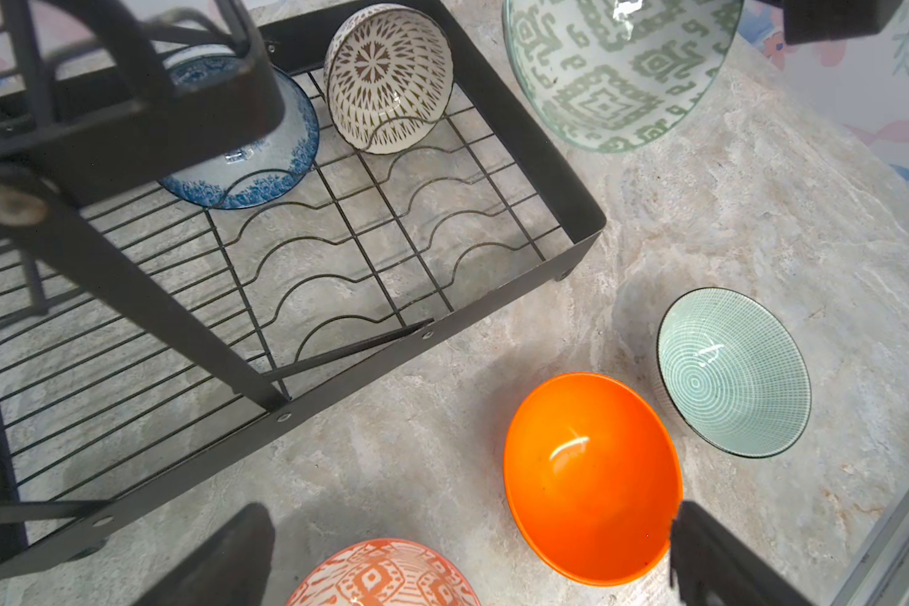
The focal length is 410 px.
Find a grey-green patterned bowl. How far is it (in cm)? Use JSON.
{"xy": [729, 356], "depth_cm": 33.2}
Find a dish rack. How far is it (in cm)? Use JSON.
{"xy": [38, 226], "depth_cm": 8.1}
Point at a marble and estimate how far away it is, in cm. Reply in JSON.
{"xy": [757, 205], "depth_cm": 42.8}
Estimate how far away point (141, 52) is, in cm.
7.3
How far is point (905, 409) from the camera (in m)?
0.359
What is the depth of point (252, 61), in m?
0.088
